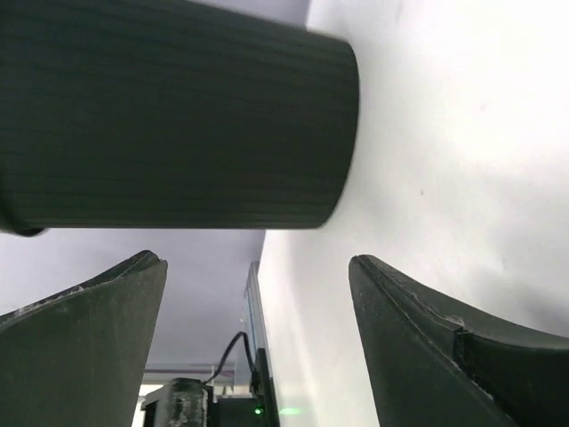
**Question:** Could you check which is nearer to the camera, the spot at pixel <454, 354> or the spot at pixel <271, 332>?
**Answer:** spot at pixel <454, 354>

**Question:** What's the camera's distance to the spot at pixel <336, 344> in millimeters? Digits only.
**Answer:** 304

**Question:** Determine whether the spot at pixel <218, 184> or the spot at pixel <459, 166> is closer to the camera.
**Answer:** spot at pixel <459, 166>

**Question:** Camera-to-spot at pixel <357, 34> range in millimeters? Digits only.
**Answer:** 320

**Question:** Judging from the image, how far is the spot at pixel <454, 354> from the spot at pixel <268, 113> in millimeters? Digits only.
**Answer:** 242

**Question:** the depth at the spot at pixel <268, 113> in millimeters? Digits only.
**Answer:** 288

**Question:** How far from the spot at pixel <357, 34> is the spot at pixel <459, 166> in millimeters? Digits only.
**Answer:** 189

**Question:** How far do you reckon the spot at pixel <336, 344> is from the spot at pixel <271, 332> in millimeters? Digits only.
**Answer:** 241

